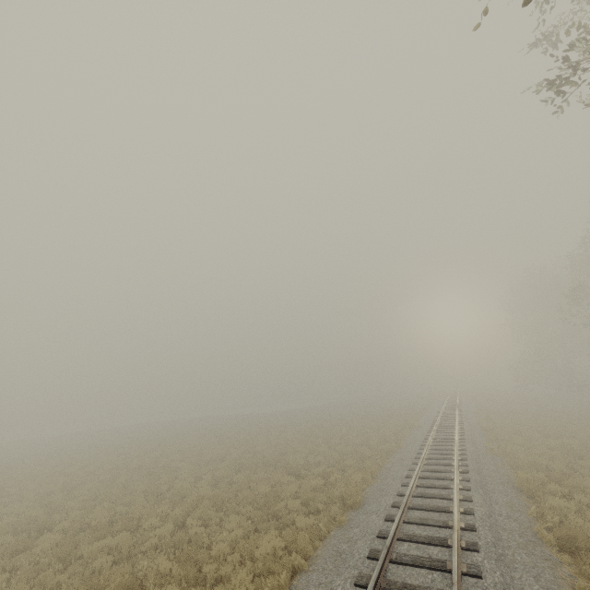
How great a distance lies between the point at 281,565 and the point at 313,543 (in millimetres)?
1273

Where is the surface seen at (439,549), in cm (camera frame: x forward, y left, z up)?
(745, -364, -644)

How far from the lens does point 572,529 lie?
310 inches

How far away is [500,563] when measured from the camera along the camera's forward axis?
22.4 ft

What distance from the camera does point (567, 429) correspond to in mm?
20094

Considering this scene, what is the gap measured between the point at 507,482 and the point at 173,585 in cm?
1244

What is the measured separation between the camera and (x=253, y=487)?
584 inches

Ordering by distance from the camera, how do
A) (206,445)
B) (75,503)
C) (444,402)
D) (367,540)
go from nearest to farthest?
(367,540)
(75,503)
(206,445)
(444,402)

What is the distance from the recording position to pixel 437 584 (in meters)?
6.25

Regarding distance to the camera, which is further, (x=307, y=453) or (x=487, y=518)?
(x=307, y=453)

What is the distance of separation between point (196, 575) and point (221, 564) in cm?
83

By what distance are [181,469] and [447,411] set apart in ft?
92.6

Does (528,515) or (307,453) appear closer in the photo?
(528,515)

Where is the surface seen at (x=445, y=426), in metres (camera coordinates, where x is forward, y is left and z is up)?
(24.34, -12.44, -10.84)

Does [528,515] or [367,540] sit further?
[528,515]

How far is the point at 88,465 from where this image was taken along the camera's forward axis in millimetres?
22703

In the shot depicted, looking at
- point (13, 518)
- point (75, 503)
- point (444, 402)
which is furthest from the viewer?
point (444, 402)

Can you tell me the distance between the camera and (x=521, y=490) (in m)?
11.4

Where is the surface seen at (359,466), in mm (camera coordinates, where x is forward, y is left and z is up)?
(16328, -3597, -9516)
